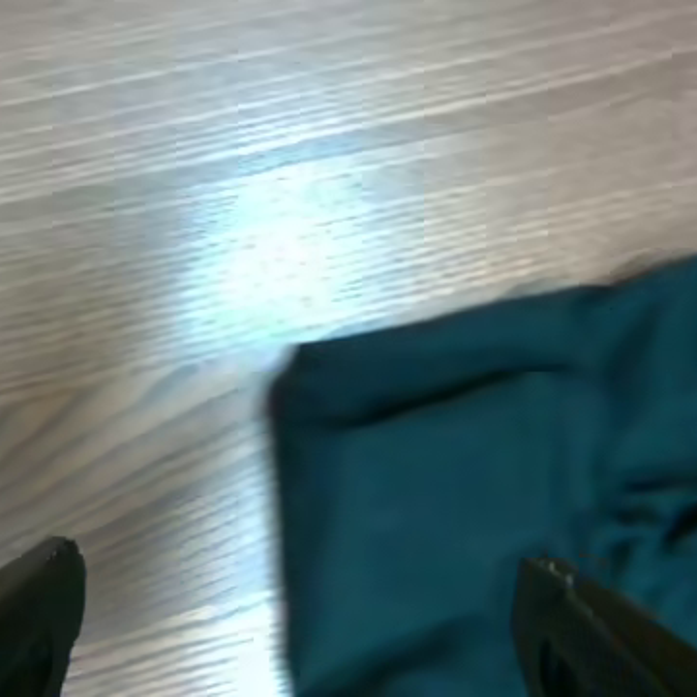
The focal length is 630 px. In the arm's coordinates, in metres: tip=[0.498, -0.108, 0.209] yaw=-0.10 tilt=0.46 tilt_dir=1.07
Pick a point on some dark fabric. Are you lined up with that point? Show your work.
Dark fabric: at (651, 426)
Where the gripper would land: (214, 404)
Error right in the image ≈ 0.233 m
Error up in the image ≈ -0.014 m
Image right, in the arm's axes = (cos(yaw), sin(yaw)) = (cos(-0.10), sin(-0.10)) = (0.995, -0.100)
Image up, in the arm's axes = (-sin(yaw), cos(yaw)) = (0.100, 0.995)
Move = error right × image right + error up × image up = 0.233 × (0.995, -0.100) + (-0.014) × (0.100, 0.995) = (0.230, -0.037) m
New position = tip + move = (0.498, -0.108) + (0.230, -0.037) = (0.728, -0.145) m
Length of the move = √(0.230² + (-0.037)²) = 0.233 m
Lined up (within 0.02 m)? 0.233 ≥ 0.02, so no
